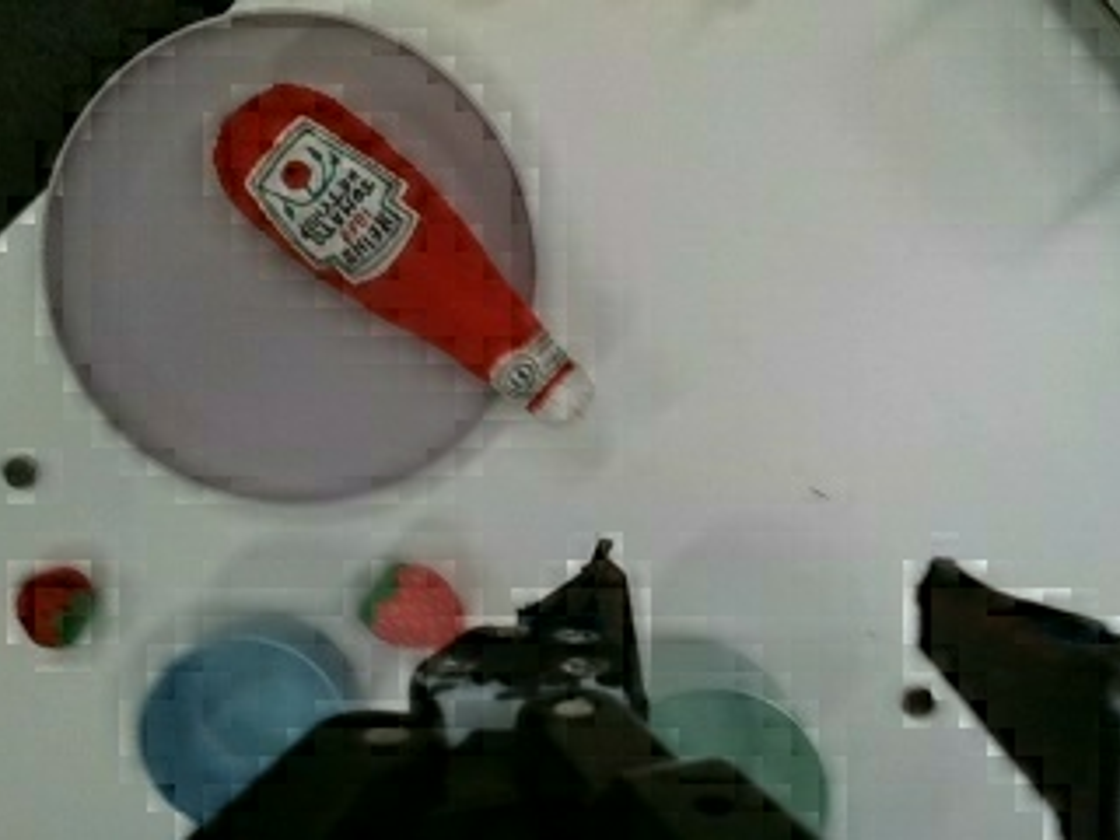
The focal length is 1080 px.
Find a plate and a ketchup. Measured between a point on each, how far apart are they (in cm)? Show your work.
Plate: pixel (180, 383), depth ≈ 54.4 cm
Ketchup: pixel (386, 236), depth ≈ 50.7 cm
Difference in the image plane ≈ 12.9 cm
Depth difference = 54.4 - 50.7 = 3.7 cm
Total distance = √(difference in the image plane² + depth difference²) = √(12.9² + 3.7²) = 13.4 cm
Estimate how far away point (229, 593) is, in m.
0.55
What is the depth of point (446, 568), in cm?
55.4
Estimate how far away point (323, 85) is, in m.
0.53
